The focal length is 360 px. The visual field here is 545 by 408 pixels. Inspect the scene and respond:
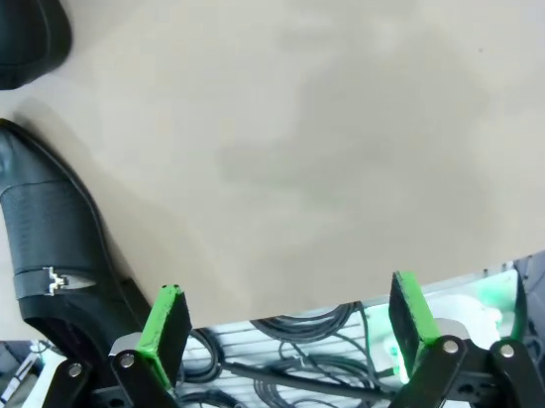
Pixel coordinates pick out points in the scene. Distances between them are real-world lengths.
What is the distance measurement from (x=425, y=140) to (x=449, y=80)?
1.78 inches

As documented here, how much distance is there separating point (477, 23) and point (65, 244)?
355mm

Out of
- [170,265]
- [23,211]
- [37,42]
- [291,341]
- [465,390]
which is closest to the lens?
[465,390]

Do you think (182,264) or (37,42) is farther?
(182,264)

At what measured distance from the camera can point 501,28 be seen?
18.4cm

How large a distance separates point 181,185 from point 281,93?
10.8 cm

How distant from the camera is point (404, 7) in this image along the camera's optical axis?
0.193 meters

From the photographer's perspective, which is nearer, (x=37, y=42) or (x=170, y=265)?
(x=37, y=42)

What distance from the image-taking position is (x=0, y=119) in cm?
25.8

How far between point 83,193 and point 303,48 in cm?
22.3

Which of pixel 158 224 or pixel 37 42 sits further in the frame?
pixel 158 224

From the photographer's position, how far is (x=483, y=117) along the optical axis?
215 millimetres

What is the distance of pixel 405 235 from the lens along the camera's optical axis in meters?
0.267

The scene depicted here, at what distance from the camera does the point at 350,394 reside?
553mm

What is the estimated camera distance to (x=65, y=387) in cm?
7.8

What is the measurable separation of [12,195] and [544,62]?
1.424 feet

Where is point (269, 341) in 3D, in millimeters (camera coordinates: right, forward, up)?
(-7, 559, -225)

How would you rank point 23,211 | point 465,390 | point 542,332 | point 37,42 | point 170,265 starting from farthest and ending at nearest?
point 542,332 > point 170,265 > point 23,211 > point 37,42 > point 465,390

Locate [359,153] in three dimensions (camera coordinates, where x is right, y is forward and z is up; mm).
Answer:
(60, 244, 35)

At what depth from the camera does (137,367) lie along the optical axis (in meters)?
0.088

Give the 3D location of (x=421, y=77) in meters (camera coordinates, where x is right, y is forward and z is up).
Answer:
(0.097, 0.212, 0.083)

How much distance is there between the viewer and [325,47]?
21.4cm

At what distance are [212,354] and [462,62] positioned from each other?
1.857ft
